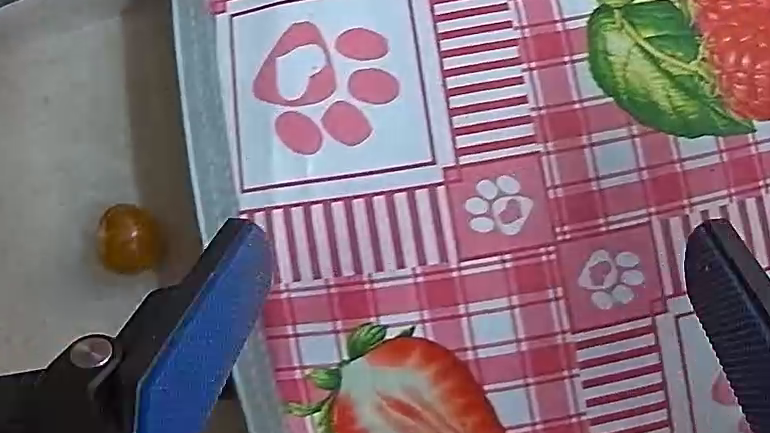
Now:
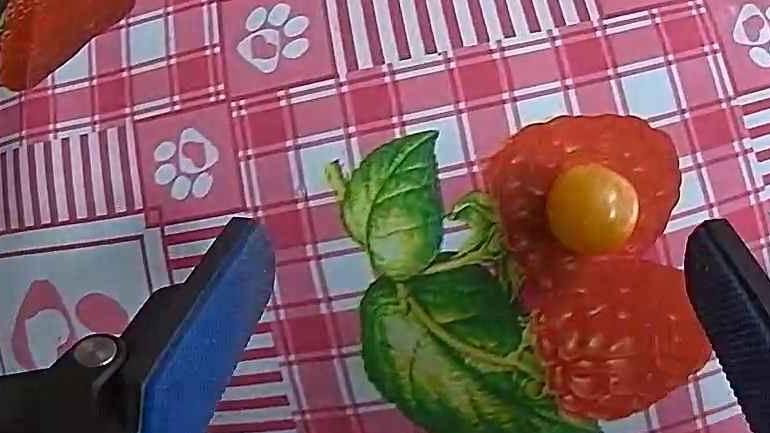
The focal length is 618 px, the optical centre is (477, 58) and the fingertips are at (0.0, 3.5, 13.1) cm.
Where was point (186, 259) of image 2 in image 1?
out of view
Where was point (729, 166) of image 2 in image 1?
out of view
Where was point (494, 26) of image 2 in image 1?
out of view
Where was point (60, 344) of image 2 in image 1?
[314, 73]
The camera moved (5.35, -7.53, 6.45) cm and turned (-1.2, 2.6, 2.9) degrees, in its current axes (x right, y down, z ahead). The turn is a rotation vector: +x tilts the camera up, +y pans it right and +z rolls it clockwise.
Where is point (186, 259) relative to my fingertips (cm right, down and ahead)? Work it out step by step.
Match in image 1: out of view, so can't triangulate
Estimated depth ≈ 13.8 cm
Right of the camera ≈ -7.4 cm
Down from the camera ≈ 5.1 cm
Offset = (right, down, depth) − fingertips = (-7.4, 5.1, 13.8) − (0.0, 3.5, 13.1) = (-7.4, 1.6, 0.7) cm
Between the fingers? no
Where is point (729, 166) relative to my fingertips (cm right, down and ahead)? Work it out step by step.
Match in image 1: out of view, so can't triangulate
Estimated depth ≈ 14.5 cm
Right of the camera ≈ 6.3 cm
Down from the camera ≈ 2.7 cm
Offset = (right, down, depth) − fingertips = (6.3, 2.7, 14.5) − (0.0, 3.5, 13.1) = (6.3, -0.8, 1.4) cm
Between the fingers? no
